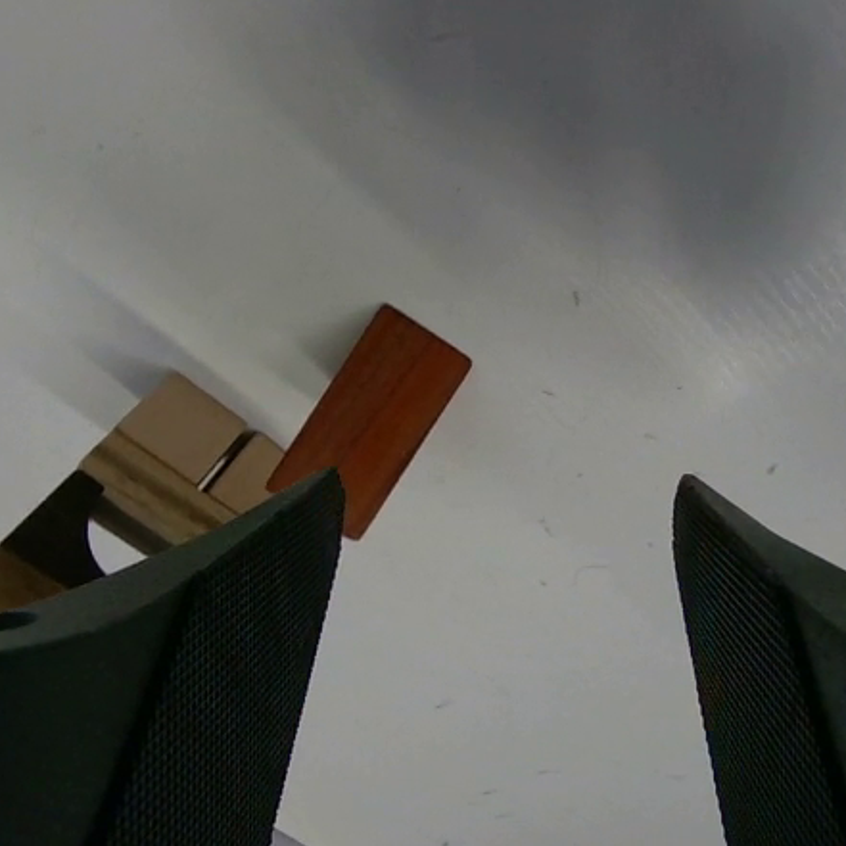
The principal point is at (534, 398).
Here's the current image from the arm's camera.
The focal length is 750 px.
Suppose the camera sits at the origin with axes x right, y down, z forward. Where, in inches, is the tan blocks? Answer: (-4.6, 0.5, 9.4)
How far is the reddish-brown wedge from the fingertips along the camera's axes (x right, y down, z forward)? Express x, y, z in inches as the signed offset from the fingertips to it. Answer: (-1.5, -0.5, 2.3)
